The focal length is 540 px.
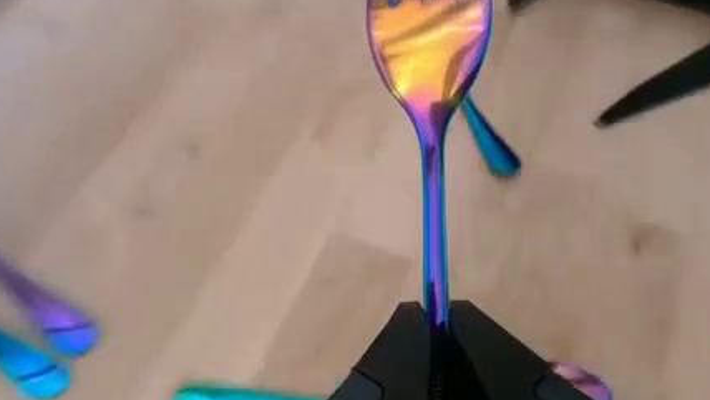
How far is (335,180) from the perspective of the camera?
321 mm

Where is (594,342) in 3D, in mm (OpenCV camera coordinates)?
(124, 74, 265)

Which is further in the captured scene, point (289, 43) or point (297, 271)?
point (289, 43)

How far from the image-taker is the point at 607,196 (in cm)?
31.5

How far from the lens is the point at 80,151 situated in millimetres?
334

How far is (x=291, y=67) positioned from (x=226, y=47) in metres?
0.048

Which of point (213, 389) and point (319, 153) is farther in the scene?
point (319, 153)

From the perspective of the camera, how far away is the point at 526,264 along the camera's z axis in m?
0.290

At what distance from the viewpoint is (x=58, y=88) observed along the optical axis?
0.361 metres

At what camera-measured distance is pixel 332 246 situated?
0.297 metres

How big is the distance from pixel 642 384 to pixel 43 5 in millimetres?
455

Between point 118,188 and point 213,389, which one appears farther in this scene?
point 118,188

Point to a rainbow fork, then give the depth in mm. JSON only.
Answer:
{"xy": [430, 37], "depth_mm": 98}

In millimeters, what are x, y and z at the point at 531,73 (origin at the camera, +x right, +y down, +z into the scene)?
(122, -86, 368)

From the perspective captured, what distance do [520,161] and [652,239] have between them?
0.292 ft

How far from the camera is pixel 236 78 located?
36.6cm

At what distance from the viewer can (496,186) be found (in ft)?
1.045

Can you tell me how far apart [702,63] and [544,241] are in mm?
175
